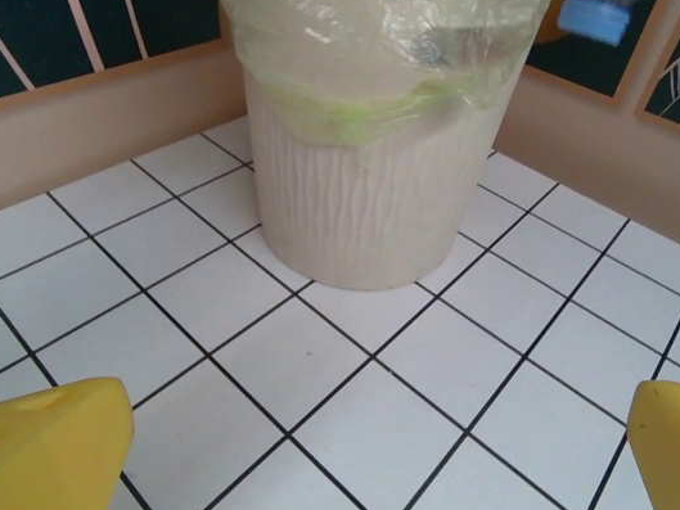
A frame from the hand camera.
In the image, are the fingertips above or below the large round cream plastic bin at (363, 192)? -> The fingertips appear below the large round cream plastic bin at (363, 192) in the image.
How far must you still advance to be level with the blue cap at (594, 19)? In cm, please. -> 19.4 centimetres.
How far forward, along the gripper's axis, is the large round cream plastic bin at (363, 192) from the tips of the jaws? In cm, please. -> It's 31.0 centimetres.
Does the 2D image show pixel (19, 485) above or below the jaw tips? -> In the 2D image, pixel (19, 485) is below the jaw tips.
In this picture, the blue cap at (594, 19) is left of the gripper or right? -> Right, no doubt.
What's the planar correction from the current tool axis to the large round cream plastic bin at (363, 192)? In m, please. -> Move the gripper 0.011 metres left and 0.090 metres down.
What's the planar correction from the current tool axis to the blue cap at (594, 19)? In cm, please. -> Aligning the claw with the blue cap at (594, 19) in the tool frame takes 10.5 centimetres right and 5.0 centimetres up.
